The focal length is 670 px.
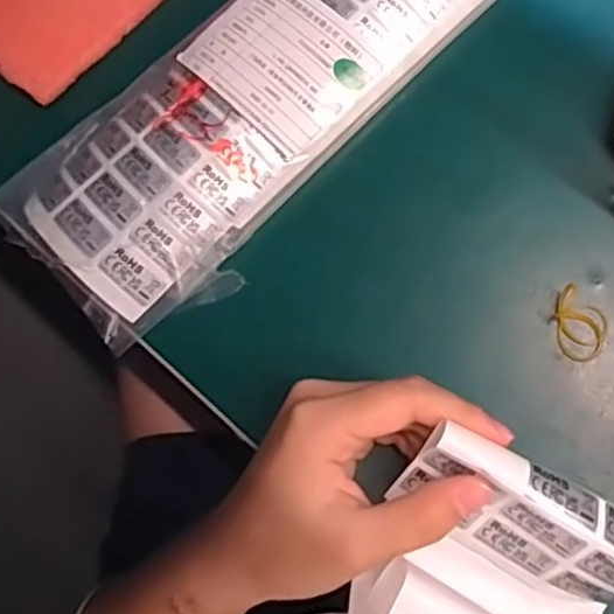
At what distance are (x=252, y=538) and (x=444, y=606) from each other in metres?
0.079

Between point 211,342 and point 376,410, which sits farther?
point 211,342

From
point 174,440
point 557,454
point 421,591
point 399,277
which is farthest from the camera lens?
point 174,440

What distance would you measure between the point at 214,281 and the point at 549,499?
189mm

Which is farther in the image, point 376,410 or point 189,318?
point 189,318

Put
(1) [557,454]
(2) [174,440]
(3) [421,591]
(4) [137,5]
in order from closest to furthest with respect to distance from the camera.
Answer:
1. (3) [421,591]
2. (1) [557,454]
3. (4) [137,5]
4. (2) [174,440]

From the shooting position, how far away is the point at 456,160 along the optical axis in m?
0.344

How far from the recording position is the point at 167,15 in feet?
1.310

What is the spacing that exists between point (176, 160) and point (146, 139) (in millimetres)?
23

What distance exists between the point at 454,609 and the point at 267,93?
0.241 metres

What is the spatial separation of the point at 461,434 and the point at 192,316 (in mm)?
158

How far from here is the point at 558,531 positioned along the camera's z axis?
0.861 feet

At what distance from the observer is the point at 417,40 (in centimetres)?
34.1

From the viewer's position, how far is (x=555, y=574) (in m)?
0.278

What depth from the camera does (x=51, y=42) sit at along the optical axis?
1.267 ft

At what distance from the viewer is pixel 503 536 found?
279 millimetres

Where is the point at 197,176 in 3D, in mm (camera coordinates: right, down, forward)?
(-54, -68, 345)

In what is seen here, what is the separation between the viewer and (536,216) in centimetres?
33.2

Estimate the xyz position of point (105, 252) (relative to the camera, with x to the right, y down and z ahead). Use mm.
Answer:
(-95, -31, 350)

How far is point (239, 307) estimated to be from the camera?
35.5 centimetres

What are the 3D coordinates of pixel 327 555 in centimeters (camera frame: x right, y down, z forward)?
(1.1, 8.8, 27.8)

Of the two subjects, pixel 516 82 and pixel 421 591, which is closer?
pixel 421 591

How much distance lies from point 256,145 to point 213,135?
0.073 ft
